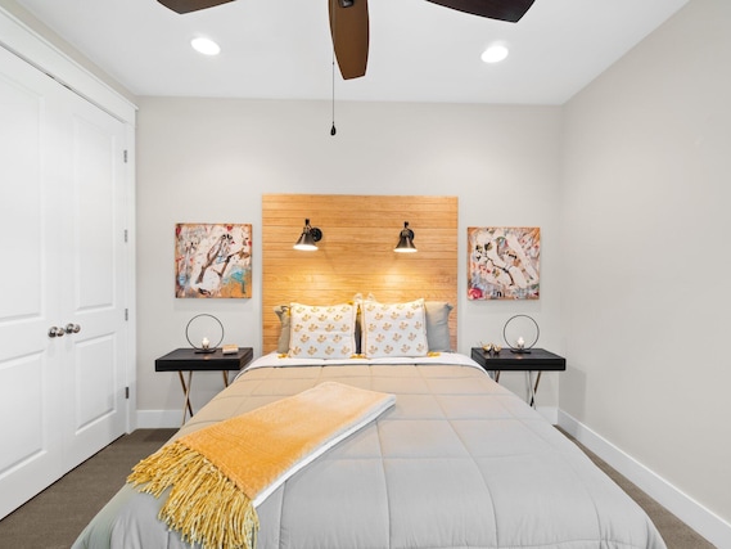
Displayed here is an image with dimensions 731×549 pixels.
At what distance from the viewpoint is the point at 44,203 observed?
7.45ft

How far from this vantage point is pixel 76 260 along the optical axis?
2518 mm

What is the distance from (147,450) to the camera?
2.75 m

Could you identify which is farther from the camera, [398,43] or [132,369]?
[132,369]

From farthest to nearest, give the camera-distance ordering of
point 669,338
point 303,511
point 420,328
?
point 420,328 > point 669,338 > point 303,511

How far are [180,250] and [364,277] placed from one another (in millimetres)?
1537

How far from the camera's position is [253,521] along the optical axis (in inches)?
41.6

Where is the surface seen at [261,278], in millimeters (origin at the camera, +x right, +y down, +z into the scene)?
(-875, 33, 3142)

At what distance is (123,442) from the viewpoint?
2.87m

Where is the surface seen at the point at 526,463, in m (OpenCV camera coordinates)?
(0.55, 0.65, 1.25)

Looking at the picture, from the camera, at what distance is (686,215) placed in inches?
77.4

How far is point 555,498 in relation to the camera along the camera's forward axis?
3.66 ft

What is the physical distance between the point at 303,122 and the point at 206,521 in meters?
2.87

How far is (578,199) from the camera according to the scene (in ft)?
9.67

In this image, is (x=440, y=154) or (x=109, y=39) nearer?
(x=109, y=39)

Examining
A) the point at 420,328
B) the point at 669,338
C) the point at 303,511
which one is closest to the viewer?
the point at 303,511

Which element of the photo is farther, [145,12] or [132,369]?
[132,369]

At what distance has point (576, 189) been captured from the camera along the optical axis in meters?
2.98

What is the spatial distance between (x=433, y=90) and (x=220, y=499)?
297 centimetres

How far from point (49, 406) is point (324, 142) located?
8.62 feet

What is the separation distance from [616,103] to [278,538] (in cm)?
314

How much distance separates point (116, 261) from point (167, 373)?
0.99 m

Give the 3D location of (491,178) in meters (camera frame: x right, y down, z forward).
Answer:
(1.10, -0.84, 3.17)
